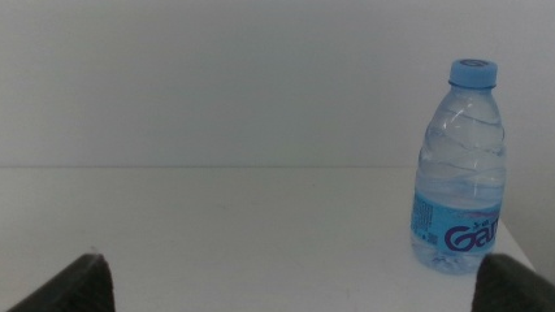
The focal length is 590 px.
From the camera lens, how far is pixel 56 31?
0.600 meters

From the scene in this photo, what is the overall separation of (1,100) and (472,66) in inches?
19.06

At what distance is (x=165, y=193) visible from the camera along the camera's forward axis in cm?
59.8

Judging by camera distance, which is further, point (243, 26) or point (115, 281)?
point (243, 26)

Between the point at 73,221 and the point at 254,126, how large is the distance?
0.700 feet

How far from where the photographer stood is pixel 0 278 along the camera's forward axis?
1.486 ft

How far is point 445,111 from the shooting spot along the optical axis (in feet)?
1.470

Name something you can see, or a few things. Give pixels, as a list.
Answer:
- water bottle (459,168)

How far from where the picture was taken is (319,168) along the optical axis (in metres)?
0.660

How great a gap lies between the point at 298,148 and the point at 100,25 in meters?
0.247

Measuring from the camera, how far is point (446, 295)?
0.447 m

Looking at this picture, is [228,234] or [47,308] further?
[228,234]

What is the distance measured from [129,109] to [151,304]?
0.889ft

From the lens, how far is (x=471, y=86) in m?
0.427

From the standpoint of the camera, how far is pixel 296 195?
594mm

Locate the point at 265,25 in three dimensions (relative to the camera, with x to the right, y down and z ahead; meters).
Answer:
(-0.012, -0.134, 0.598)

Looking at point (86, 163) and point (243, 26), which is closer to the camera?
point (243, 26)

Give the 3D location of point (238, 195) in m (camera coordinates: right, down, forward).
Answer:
(-0.039, 0.040, 0.593)
